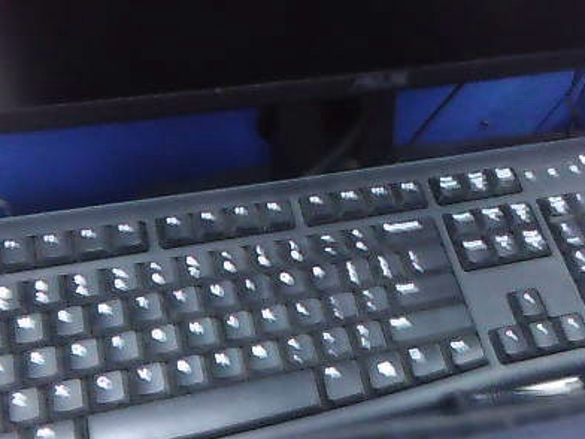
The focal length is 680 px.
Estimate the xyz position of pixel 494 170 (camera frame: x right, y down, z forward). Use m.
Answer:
(0.126, -0.030, 0.422)

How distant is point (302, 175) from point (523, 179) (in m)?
0.139

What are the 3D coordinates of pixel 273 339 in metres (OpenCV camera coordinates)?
(-0.010, 0.063, 0.350)

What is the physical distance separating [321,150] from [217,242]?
0.088 meters

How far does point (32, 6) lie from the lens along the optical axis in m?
0.283

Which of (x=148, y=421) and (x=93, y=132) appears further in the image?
(x=93, y=132)

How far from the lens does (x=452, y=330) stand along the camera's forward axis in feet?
1.188

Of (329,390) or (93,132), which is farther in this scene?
(93,132)

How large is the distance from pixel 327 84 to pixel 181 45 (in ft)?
0.245

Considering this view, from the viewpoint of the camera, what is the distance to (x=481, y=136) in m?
0.573

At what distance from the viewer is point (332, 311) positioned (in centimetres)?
36.0

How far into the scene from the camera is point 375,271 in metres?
0.378

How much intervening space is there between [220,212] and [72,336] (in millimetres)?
104

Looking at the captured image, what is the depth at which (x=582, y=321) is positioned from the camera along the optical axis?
14.77 inches

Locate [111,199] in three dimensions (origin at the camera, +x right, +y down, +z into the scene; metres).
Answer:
(-0.134, -0.015, 0.506)

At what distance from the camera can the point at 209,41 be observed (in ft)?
1.018

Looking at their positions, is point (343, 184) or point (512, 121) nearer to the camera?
point (343, 184)

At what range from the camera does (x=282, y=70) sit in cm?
32.9

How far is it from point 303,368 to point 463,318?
0.307 ft

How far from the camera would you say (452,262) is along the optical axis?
38.9 cm

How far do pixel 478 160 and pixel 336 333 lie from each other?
0.510 ft
